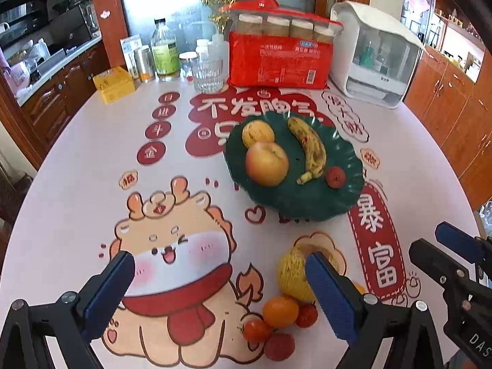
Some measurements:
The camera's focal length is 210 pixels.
[request] Quick one: the big yellow-red apple wider than 10 cm? Return a boolean.
[reply] False
[request] Destination is the tomato at (307, 317). Moving the spotty banana there: closer to the camera or farther from the camera?
[reply] Closer
[request] To reach where the green plate at (314, 201) sits, must the tomato at (307, 317) move closer to the camera or farther from the camera?
[reply] Farther
